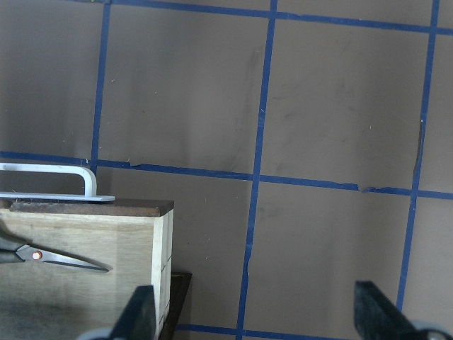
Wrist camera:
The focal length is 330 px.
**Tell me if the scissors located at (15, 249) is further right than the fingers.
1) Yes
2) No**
2) No

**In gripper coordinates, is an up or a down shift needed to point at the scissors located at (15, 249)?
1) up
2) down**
2) down

